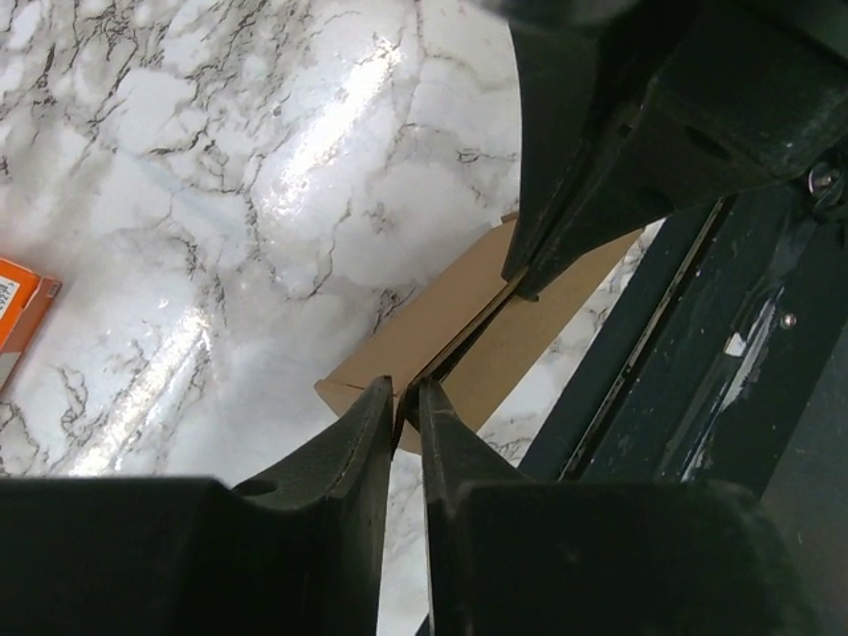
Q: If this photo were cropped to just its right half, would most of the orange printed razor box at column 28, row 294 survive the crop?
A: No.
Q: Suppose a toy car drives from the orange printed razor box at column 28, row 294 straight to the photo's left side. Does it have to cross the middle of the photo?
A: No.
